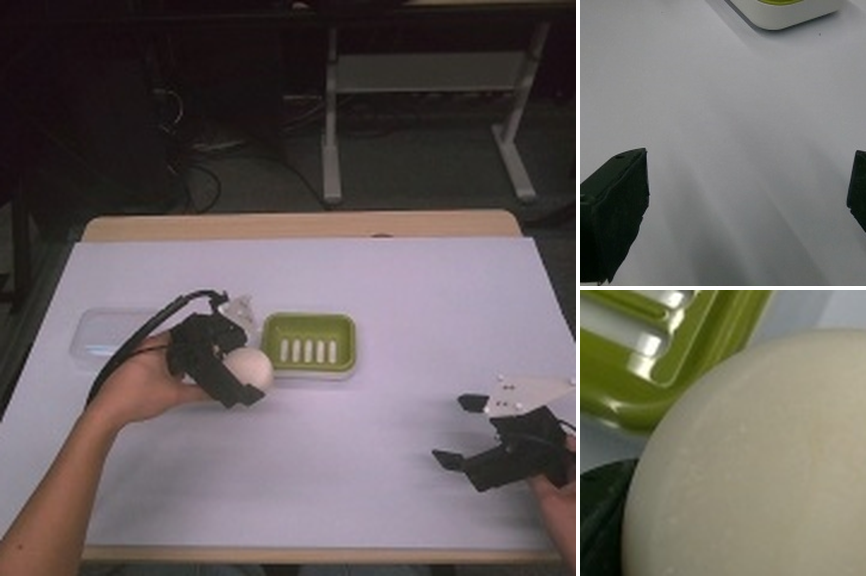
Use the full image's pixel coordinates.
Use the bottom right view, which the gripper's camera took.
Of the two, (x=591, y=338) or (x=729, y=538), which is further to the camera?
(x=591, y=338)

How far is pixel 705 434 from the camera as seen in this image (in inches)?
3.10

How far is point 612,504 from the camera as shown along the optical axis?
0.084m

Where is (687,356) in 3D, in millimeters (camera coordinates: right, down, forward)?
(-10, -23, 175)

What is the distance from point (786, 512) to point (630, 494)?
2.3 cm

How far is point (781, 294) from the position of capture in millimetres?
192

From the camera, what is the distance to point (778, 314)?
0.625 ft

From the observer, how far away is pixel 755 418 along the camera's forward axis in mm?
78

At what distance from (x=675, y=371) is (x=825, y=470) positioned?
108 millimetres

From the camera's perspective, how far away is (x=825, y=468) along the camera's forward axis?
7.4 cm

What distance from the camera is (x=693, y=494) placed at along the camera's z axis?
0.076 meters

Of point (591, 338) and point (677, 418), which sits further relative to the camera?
point (591, 338)

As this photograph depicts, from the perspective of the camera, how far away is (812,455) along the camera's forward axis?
74 mm

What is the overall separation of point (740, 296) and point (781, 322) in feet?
0.142

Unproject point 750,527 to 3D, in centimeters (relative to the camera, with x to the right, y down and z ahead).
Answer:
(0.4, 1.2, 7.3)

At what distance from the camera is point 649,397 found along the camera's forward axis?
14.8 centimetres

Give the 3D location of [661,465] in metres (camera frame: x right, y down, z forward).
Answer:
(-0.008, 0.005, 0.079)
